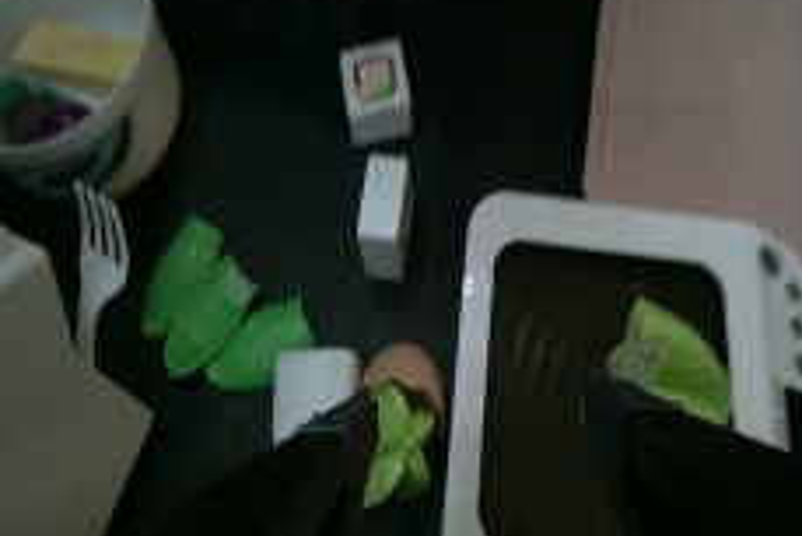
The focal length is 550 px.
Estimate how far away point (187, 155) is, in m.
0.319
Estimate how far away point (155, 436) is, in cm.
27.3
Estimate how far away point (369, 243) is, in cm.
27.2
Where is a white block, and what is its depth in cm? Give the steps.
Location: (376, 78)
Edges: (348, 98), (407, 87)
Size in the image = √((407 − 348)² + (98 − 87)²) = 60 px
Real size ≈ 3.3 cm
Distance from the camera = focal length × real size ÷ size in the image = 550 × 3.3 ÷ 60 = 30.2 cm
